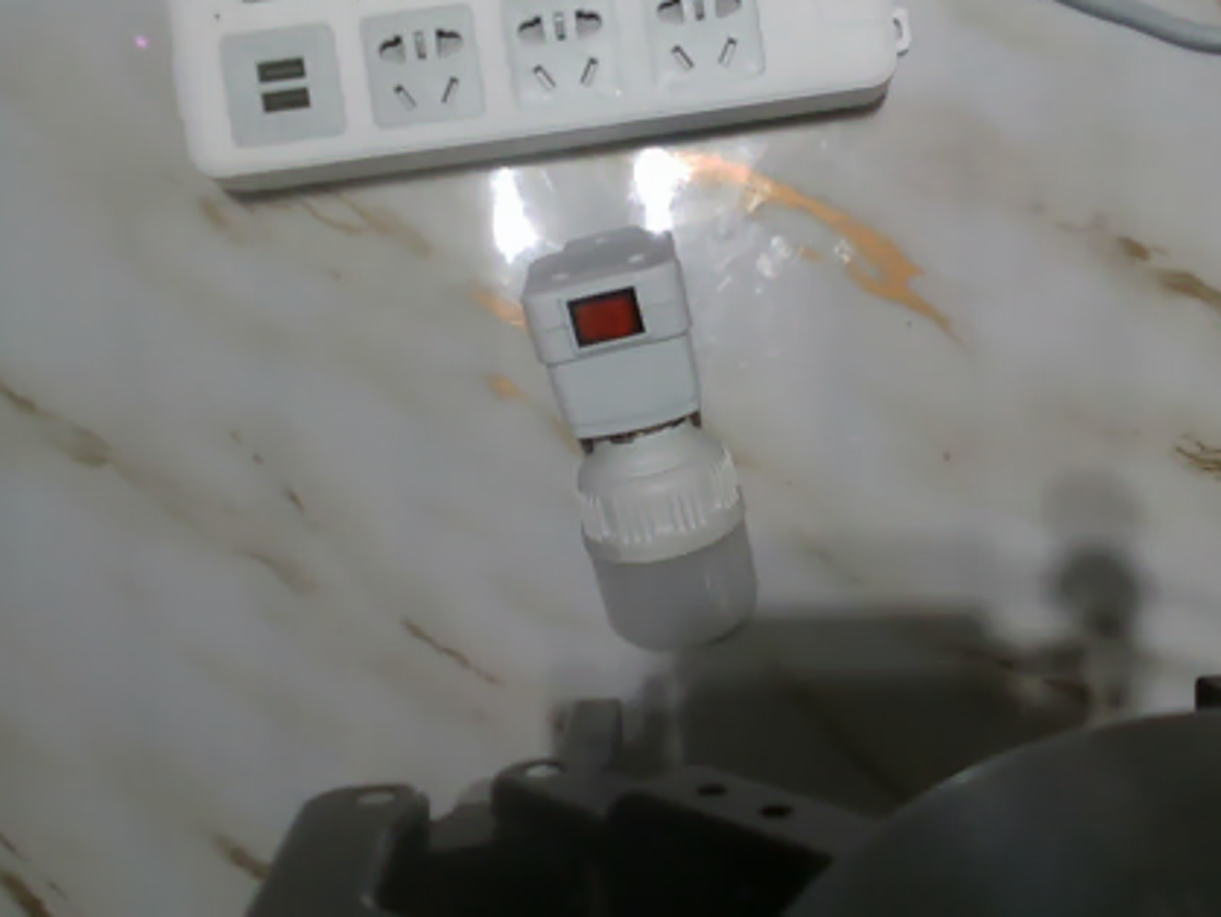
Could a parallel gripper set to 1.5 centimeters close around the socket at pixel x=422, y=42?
no
